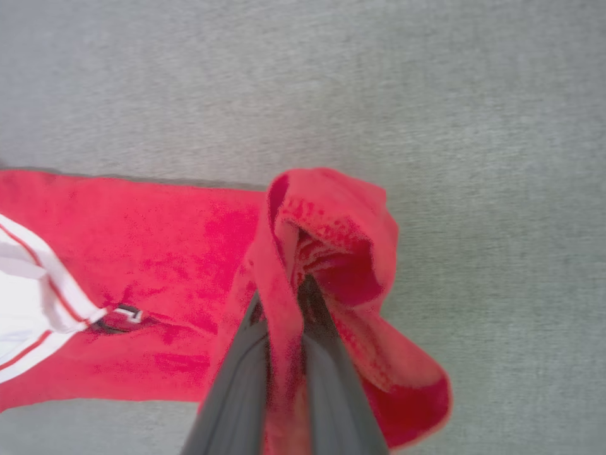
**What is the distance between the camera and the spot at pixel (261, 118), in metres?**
I'd say 0.17m.

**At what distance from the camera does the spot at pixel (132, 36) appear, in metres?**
Maybe 0.18m.

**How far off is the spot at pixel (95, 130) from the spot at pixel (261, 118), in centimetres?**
Somewhere around 11cm.

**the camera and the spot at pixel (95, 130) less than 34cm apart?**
yes

